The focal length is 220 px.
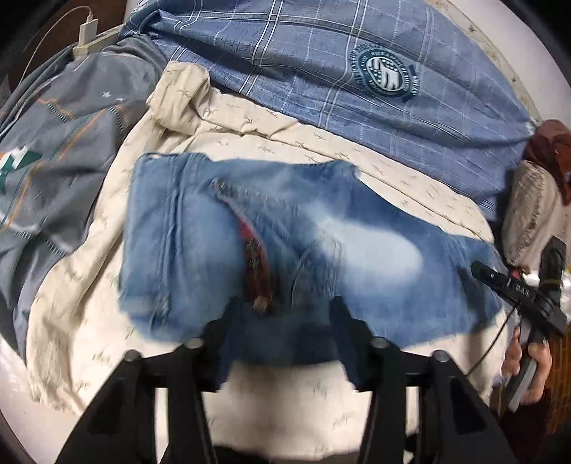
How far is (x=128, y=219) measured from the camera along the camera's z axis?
6.14 inches

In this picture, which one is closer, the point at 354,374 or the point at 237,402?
the point at 354,374

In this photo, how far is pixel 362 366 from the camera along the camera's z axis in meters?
0.065

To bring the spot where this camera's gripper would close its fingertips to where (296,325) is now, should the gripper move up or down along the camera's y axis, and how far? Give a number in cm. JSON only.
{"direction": "down", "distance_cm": 2.9}

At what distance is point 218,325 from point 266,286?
0.267ft

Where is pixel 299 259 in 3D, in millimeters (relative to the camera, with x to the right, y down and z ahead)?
(13, 12, 191)

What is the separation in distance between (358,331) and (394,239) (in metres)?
0.224

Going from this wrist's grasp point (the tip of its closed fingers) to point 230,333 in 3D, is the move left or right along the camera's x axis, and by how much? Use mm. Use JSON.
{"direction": "left", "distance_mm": 21}

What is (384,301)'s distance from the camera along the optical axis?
221 mm

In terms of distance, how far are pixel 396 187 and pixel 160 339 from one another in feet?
1.328

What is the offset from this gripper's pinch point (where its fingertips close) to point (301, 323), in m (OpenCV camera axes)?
(0.013, 0.028, 0.038)

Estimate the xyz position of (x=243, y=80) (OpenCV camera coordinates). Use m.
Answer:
(-0.074, -0.295, 0.307)

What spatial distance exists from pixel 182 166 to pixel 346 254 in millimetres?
190

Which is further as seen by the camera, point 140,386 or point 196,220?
point 196,220

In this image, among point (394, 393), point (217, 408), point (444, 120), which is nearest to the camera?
point (394, 393)

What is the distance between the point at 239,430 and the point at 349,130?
1.547ft

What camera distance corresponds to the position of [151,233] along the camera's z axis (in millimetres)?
160

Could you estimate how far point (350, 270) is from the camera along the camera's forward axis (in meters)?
0.222

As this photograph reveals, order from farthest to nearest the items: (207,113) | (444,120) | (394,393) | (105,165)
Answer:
1. (444,120)
2. (207,113)
3. (105,165)
4. (394,393)

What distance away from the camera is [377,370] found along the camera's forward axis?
6.2cm

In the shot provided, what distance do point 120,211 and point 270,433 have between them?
26.3cm

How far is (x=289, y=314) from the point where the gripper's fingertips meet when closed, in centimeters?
4.2

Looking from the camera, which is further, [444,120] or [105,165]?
[444,120]

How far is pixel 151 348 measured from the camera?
149 mm

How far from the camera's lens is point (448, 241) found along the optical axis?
29.4 centimetres

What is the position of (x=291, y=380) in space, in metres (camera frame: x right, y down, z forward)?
(0.006, 0.123, 0.173)

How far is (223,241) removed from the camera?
167mm
